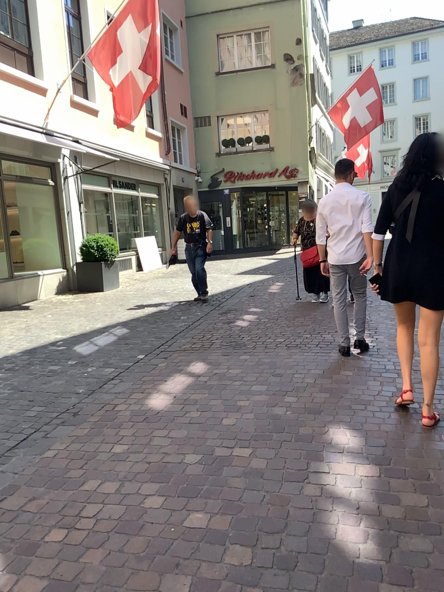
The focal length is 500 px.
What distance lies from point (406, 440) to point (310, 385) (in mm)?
1058

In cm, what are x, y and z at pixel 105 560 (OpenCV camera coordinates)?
(-46, 105, 199)

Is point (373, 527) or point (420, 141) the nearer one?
point (373, 527)

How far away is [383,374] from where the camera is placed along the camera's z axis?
13.3 ft

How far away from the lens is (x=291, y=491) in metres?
2.40

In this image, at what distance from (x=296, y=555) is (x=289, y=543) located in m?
0.07

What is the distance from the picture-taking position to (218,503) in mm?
2331

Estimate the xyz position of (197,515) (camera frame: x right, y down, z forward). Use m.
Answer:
(-0.11, 0.98, 2.25)

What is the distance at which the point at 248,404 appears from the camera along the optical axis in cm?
353

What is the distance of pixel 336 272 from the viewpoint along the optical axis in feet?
15.0

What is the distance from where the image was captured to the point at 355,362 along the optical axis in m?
4.38

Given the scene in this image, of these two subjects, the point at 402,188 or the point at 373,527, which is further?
the point at 402,188

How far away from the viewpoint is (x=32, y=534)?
2.21 meters

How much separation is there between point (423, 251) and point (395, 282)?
0.83 feet

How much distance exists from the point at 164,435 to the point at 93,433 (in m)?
0.48

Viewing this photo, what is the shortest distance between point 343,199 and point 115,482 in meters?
3.03

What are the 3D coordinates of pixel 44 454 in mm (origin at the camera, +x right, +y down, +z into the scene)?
(-1054, 938, 2989)

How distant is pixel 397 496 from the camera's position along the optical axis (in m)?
2.32

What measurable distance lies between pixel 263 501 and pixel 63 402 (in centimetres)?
209

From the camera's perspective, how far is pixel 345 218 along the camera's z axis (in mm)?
4416
